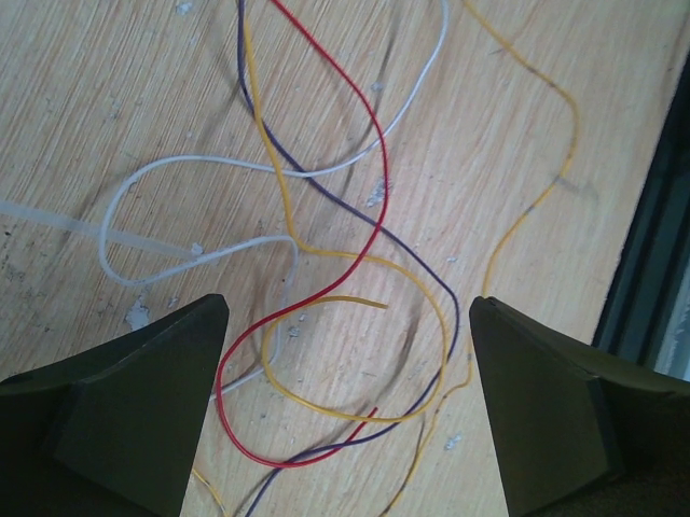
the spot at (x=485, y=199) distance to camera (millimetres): 217
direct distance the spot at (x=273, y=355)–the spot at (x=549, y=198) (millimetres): 170
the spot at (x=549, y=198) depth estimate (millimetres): 233
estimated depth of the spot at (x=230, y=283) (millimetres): 175
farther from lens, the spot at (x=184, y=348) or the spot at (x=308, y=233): spot at (x=308, y=233)
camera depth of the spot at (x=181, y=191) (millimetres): 165
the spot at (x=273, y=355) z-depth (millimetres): 186
